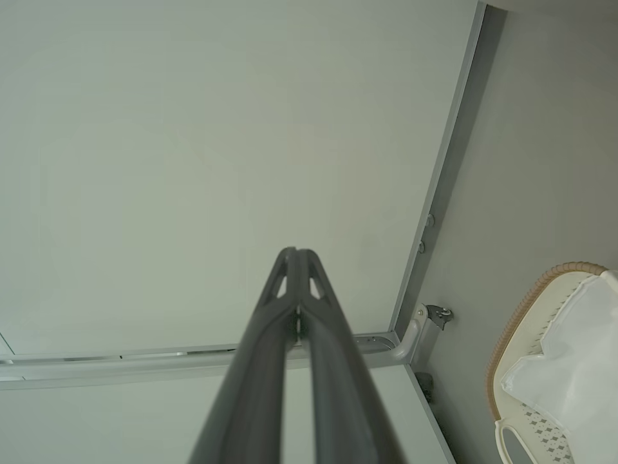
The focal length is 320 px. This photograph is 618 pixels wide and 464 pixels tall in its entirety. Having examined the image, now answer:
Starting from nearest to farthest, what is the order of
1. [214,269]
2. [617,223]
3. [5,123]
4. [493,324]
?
[617,223] → [5,123] → [493,324] → [214,269]

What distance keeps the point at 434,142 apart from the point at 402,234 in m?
0.244

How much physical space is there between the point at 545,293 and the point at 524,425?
0.210 meters

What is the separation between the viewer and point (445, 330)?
871mm

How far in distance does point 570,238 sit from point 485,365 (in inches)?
13.59

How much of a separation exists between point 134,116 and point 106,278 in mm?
416

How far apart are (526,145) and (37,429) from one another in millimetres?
1186

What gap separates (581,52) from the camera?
1.592 feet

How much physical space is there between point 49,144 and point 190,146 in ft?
0.894

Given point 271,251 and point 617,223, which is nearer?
point 617,223

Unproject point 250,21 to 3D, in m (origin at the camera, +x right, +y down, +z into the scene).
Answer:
(-0.104, -0.373, 0.547)

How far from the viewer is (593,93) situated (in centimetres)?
47.2

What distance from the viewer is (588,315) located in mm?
415

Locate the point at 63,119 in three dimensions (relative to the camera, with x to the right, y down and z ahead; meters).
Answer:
(-0.469, -0.215, 0.562)

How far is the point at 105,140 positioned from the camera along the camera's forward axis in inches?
23.67

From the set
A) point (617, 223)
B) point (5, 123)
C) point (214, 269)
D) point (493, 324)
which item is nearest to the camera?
point (617, 223)

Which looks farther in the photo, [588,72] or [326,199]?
[326,199]

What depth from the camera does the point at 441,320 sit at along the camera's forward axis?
0.800 metres

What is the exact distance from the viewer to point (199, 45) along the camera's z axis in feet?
1.816

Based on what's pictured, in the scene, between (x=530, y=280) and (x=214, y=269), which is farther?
(x=214, y=269)

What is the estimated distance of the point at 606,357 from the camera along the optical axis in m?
0.417

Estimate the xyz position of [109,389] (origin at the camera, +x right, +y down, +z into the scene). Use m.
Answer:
(-0.504, 0.400, 0.758)

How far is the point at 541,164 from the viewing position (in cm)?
56.8
